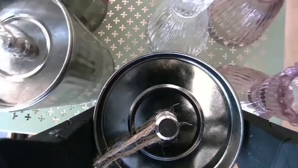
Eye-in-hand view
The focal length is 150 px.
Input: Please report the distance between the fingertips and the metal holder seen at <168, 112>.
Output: About 31 mm.
